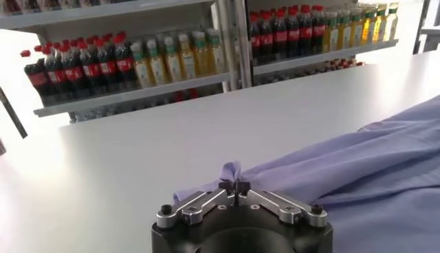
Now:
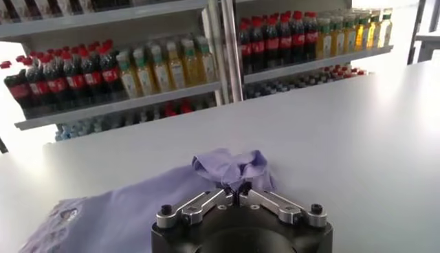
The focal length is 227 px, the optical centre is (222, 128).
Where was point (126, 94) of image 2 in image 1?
[139, 83]
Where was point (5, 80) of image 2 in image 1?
[25, 69]
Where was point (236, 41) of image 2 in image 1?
[246, 34]
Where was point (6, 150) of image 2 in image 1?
[26, 135]
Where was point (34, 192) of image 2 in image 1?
[75, 160]
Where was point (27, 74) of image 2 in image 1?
[45, 63]
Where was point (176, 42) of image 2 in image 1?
[187, 34]
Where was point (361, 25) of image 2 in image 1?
[368, 19]
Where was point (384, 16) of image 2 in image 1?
[390, 10]
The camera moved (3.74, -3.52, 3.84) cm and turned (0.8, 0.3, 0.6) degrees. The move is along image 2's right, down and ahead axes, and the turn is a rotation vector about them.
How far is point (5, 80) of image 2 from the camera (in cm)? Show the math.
Same point in image 1: (25, 69)
Lens distortion: small
Without the rotation = (25, 69) rotated by (-0.8, -0.3, -0.6) degrees = (23, 74)
Shift in x = 23 − 5 = 18 px
Pixels from centre = 23 − 222 = -199 px
Depth = (focal length × move right − pixels from centre × move ahead) ÷ shift = (227 × 3.74 − (-199) × 3.84) ÷ 18 = (848.98 − (-764.16)) ÷ 18 = 1613.14 ÷ 18 = 89.6 cm
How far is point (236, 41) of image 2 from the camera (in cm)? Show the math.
Same point in image 1: (246, 34)
Lens distortion: small
Without the rotation = (246, 34) rotated by (-0.8, -0.3, -0.6) degrees = (244, 38)
Shift in x = 244 − 236 = 8 px, too small to triangulate
Depth ≈ 92.4 cm
